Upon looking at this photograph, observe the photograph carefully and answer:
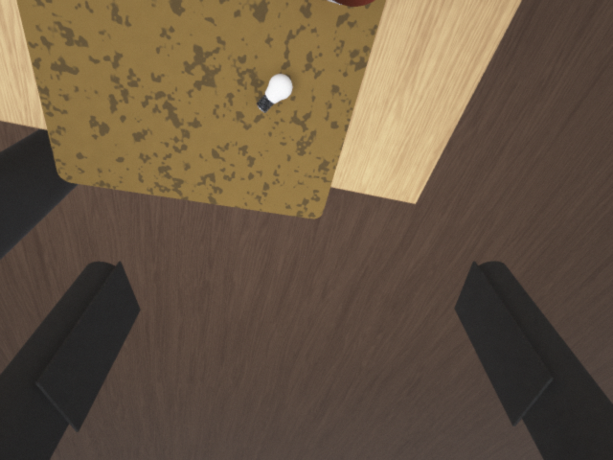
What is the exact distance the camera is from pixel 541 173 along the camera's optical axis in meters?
1.205

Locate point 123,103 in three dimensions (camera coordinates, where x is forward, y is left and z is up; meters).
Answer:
(0.288, 0.160, 0.110)

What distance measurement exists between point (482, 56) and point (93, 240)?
1381 millimetres

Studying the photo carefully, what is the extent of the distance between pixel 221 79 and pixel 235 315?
1415mm

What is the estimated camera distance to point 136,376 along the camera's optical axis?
1809 mm

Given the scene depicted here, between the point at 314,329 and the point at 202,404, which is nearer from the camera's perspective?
the point at 314,329

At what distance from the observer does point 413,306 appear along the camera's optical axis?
5.258ft

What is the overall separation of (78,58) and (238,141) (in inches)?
5.47

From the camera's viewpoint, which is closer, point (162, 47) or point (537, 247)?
point (162, 47)

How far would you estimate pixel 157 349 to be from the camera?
167.9cm

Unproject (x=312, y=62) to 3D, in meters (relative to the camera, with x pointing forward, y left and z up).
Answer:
(0.278, -0.005, 0.141)

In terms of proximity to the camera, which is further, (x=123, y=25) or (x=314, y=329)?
(x=314, y=329)

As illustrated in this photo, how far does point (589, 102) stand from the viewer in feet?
3.469

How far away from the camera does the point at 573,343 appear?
1.886 m

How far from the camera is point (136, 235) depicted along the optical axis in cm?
125.5

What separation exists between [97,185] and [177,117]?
116mm

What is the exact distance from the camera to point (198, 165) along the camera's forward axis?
1.069ft

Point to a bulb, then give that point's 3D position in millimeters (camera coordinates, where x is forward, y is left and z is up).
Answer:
(275, 92), at (272, 26, 114)
